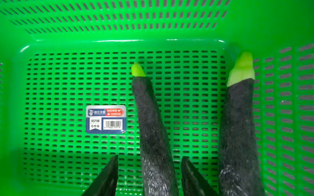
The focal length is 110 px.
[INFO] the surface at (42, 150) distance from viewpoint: 15.3 centimeters
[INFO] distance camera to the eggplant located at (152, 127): 10.0 centimeters
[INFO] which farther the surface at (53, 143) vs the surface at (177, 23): the surface at (53, 143)
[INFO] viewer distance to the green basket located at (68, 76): 15.3 centimeters
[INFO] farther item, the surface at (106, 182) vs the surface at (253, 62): the surface at (253, 62)
